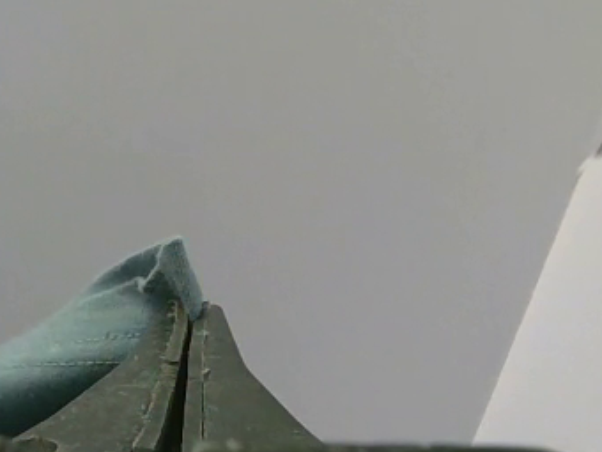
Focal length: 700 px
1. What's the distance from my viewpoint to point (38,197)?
57.2 cm
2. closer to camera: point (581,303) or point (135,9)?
point (135,9)
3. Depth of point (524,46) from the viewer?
61.1 cm
